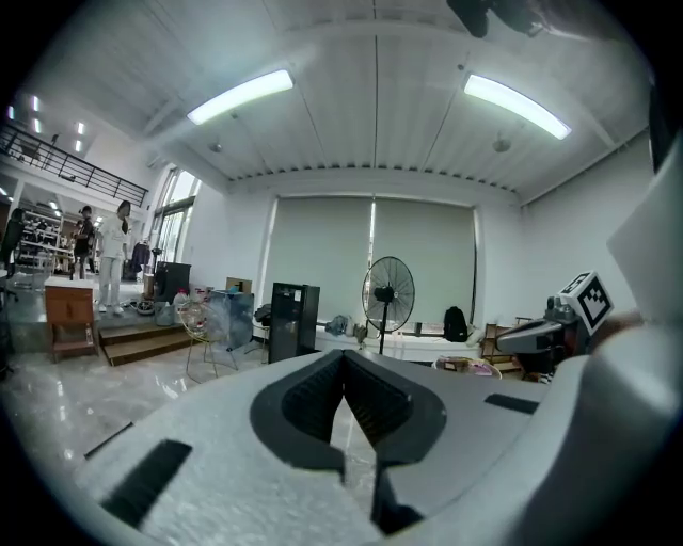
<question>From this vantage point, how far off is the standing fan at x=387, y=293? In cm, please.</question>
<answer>About 170.5 cm from the camera.</answer>
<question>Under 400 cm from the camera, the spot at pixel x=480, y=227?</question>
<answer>yes</answer>
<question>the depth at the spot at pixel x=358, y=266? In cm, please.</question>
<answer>Close to 254.0 cm.</answer>
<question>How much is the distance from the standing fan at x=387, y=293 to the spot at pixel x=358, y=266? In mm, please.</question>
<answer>I'd say 929 mm.</answer>
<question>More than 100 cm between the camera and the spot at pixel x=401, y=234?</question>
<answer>yes</answer>
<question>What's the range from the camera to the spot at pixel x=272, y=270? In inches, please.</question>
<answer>That's 108.3 in.</answer>
